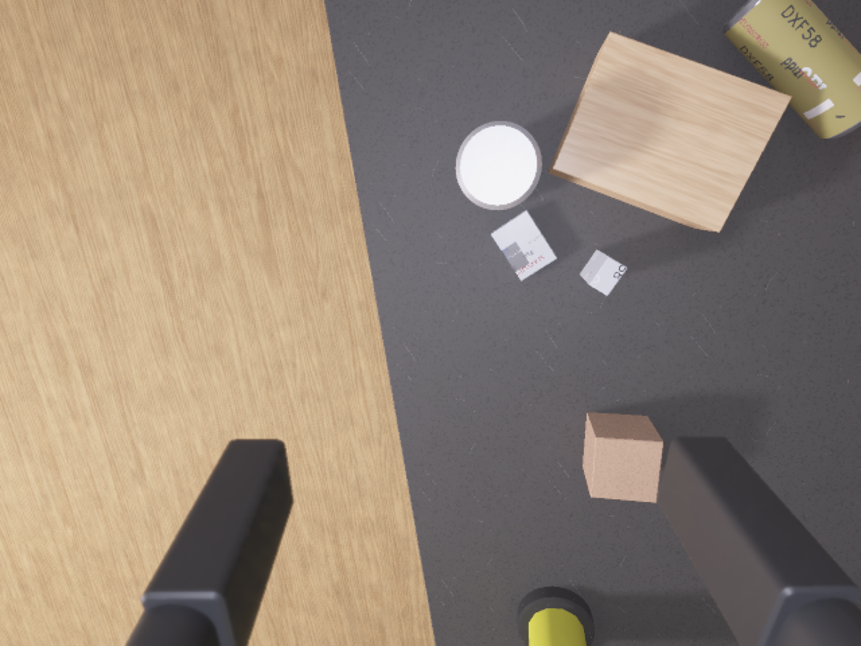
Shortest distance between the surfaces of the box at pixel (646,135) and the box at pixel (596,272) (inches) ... 2 inches
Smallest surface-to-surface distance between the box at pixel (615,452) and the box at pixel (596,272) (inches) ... 6 inches
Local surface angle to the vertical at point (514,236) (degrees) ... 90°
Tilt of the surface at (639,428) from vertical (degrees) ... 0°
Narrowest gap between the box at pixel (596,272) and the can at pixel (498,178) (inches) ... 3 inches
